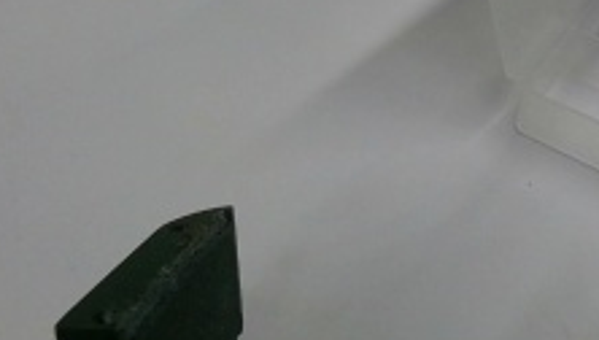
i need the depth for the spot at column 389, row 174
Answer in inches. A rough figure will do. around 8 inches
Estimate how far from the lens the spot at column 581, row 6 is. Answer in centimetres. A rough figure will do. around 24 centimetres
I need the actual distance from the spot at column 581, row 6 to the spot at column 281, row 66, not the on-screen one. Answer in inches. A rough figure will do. around 5 inches
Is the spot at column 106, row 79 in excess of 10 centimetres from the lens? yes
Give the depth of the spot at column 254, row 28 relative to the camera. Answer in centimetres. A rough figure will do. around 25 centimetres
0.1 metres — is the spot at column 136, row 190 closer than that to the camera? no
